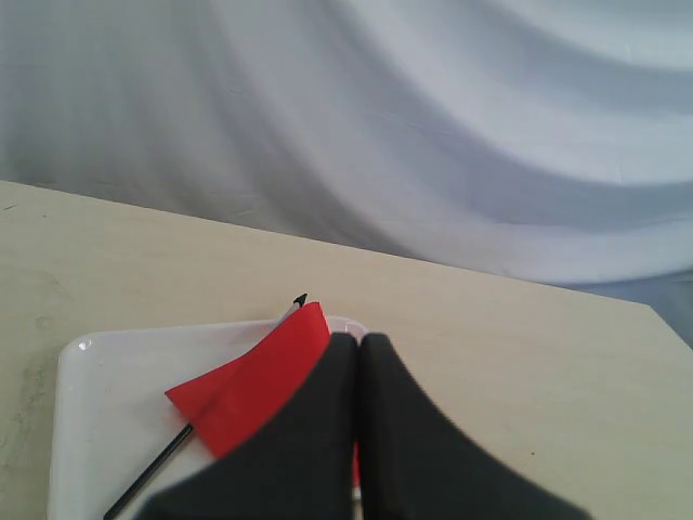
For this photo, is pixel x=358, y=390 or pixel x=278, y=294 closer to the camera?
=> Pixel x=358, y=390
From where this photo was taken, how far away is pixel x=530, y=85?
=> Around 1088 mm
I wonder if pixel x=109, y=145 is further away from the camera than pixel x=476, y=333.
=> Yes
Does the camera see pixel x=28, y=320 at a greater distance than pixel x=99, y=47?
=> No
